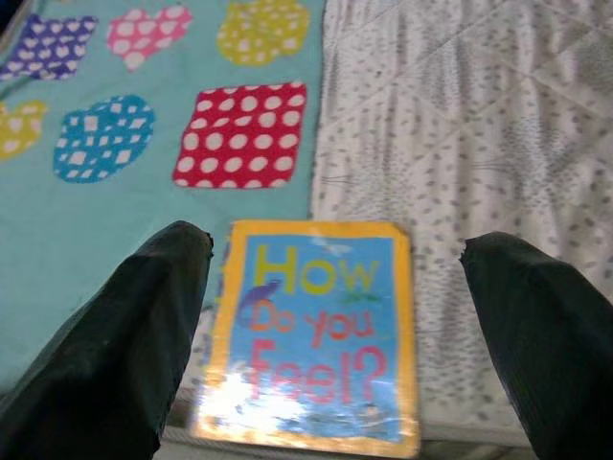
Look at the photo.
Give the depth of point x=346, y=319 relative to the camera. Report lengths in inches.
About 12.6 inches from the camera.
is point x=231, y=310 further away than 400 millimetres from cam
no
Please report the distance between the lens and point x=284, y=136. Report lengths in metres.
0.422 metres or so.
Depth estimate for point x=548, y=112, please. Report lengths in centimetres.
Maybe 38.7 centimetres.
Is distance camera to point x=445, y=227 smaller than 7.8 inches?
no
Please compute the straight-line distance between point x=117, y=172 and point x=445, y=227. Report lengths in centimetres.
Approximately 35.6 centimetres.
